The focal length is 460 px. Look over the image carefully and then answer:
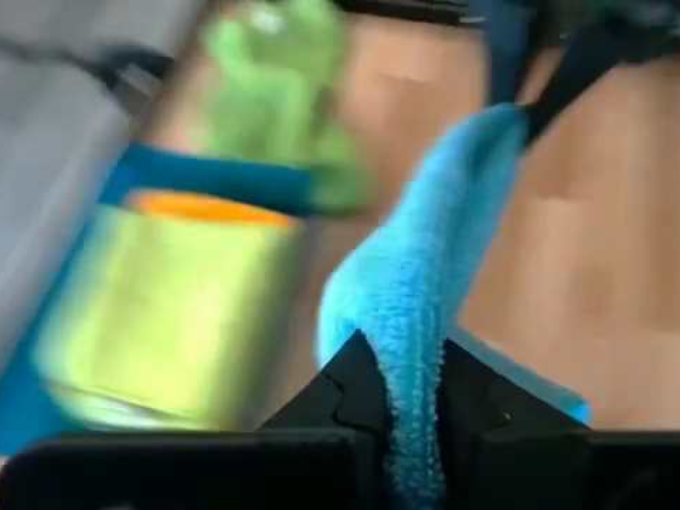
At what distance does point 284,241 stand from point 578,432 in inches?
12.31

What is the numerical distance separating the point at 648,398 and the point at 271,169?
34.7 cm

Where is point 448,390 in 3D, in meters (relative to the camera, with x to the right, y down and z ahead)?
(0.017, 0.021, 0.069)

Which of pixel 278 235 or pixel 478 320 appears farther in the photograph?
pixel 478 320

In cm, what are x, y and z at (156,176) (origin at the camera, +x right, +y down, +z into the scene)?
(-16.5, -7.1, 42.0)

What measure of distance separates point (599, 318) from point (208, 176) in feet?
1.150

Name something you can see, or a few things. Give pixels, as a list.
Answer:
- towel [427,269]

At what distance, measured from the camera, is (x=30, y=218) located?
1.515 m

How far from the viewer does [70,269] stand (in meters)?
0.412

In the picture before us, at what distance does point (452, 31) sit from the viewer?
51.2 centimetres

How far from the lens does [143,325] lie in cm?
32.3

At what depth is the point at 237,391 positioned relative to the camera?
321 millimetres

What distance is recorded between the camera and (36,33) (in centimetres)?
190.1

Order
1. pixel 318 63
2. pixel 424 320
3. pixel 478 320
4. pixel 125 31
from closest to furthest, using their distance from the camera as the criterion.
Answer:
pixel 424 320 → pixel 478 320 → pixel 318 63 → pixel 125 31

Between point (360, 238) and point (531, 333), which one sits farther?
point (360, 238)

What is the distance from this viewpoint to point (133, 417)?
31.5cm

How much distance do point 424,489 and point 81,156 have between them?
5.974 ft

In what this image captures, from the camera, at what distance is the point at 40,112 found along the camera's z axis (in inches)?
67.42
